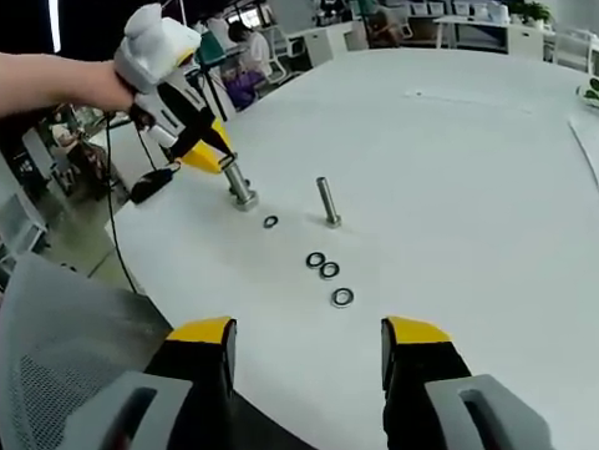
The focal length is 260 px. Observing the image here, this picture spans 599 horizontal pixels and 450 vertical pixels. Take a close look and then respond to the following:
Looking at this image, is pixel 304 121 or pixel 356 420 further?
pixel 304 121

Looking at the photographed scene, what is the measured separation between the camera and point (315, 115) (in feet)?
1.710

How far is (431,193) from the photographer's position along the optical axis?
271 millimetres

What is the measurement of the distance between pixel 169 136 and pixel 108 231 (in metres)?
0.366

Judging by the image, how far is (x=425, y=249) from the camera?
0.740 ft

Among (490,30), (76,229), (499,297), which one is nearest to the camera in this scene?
(499,297)

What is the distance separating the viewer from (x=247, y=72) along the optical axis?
2.310 metres

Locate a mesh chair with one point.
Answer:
(69, 344)

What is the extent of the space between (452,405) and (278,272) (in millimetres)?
223

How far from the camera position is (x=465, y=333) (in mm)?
160

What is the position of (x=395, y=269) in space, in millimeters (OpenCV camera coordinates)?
(86, 41, 223)

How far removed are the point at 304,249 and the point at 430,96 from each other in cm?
43.2

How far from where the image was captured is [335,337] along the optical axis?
19.7cm

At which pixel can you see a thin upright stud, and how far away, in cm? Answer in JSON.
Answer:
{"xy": [325, 201], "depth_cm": 26.2}

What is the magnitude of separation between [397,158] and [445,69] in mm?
500

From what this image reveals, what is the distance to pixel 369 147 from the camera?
0.373 metres

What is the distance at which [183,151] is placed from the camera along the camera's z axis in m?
0.255

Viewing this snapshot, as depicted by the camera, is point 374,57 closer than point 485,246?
No

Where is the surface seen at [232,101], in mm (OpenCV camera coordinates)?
(-671, -1215, 2344)

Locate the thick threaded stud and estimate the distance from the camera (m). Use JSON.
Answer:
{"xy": [240, 191], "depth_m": 0.337}
